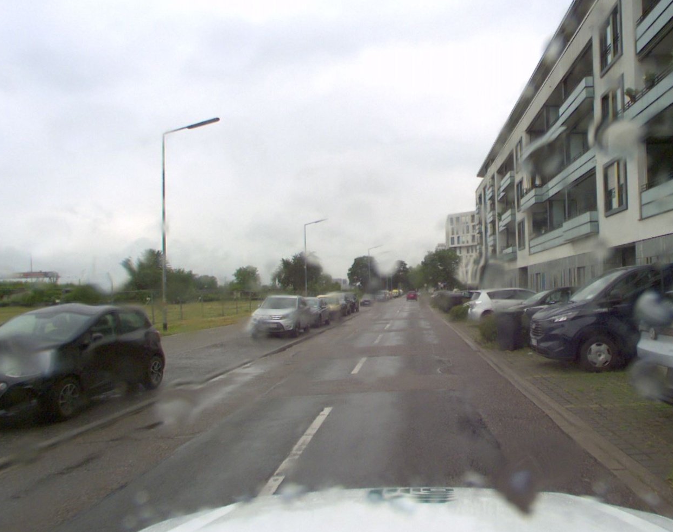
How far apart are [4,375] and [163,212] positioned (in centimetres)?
1687

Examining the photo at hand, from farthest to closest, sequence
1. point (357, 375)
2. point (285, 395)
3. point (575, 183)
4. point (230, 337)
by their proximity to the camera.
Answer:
point (575, 183) > point (230, 337) > point (357, 375) > point (285, 395)

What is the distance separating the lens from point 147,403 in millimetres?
8677

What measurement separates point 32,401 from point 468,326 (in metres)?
18.7

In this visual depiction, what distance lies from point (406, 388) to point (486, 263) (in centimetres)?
6397

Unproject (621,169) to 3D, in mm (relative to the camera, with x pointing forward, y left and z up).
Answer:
(23506, -13471, 4524)

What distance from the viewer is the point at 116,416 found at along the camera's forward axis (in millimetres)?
7739

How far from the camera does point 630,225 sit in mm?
22291

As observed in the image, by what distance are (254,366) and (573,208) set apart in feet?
102

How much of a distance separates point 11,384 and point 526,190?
40161mm

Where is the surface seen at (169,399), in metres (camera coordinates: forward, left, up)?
(9.21, 2.74, -2.23)

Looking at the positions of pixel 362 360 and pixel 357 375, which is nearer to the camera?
pixel 357 375

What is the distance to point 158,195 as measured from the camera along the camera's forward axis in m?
22.7

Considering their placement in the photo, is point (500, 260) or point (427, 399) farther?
point (500, 260)

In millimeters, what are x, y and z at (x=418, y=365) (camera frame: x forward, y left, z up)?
(10881, -1776, -2072)

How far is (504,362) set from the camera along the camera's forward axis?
435 inches

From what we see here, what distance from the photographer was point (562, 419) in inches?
238

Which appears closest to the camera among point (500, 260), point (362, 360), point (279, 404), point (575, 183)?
point (279, 404)

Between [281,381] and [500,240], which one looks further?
[500,240]

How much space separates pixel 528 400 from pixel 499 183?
180 feet

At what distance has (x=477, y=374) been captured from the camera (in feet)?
31.2

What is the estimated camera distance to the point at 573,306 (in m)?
9.29

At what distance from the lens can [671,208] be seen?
1868 centimetres
